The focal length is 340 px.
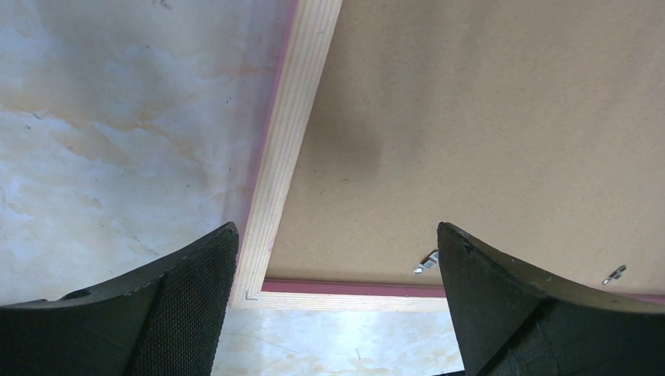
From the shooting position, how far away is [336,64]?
5.92 inches

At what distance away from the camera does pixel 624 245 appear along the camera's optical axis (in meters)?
0.285

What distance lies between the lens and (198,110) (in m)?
0.147

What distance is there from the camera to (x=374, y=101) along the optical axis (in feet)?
0.537

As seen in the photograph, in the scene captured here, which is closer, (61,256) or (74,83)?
(74,83)

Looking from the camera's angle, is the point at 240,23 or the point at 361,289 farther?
the point at 361,289

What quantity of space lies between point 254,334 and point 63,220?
13.9cm

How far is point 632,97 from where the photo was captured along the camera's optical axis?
20.0cm

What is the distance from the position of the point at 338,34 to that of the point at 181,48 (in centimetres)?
6.4

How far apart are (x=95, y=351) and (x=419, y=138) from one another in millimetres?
159

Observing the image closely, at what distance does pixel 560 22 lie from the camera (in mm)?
164

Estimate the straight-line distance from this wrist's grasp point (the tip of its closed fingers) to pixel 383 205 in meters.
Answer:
0.059

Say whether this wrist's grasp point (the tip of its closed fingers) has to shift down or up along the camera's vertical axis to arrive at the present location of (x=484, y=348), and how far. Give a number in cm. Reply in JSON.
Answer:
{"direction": "down", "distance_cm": 2.9}

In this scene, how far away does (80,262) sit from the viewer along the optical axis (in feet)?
0.572

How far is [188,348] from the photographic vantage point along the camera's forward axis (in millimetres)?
99

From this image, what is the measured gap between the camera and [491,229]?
234 mm

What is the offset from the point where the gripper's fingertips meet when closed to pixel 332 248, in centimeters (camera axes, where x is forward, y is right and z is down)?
(6.1, -0.4, 1.8)

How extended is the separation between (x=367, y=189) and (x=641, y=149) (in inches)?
7.59

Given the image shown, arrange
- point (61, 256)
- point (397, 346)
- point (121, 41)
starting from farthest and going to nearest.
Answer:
point (397, 346) → point (61, 256) → point (121, 41)

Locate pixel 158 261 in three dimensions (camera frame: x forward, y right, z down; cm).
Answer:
(10.1, -5.4, 2.2)

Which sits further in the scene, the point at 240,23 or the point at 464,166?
the point at 464,166

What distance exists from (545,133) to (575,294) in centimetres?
15.6

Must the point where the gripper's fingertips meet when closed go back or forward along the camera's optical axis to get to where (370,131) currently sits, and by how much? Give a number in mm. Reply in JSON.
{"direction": "forward", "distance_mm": 23}

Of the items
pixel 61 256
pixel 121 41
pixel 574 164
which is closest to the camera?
pixel 121 41

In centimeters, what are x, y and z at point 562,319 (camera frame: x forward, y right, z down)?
(6.5, 4.4, 2.6)

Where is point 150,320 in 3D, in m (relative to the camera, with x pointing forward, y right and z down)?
(0.079, -0.044, 0.031)

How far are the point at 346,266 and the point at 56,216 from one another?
15.7 cm
